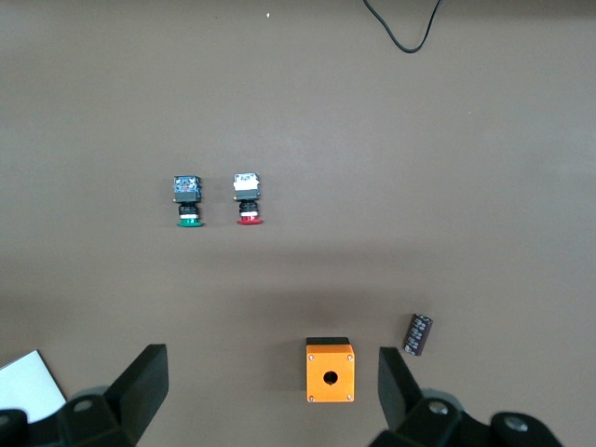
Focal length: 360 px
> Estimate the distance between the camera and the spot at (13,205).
Approximately 579 mm
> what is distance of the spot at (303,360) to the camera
Approximately 610 mm
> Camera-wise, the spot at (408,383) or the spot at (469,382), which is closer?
The spot at (408,383)
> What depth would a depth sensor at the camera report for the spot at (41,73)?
Approximately 562 mm
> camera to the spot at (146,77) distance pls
Approximately 565 mm
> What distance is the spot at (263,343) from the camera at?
Approximately 606 mm
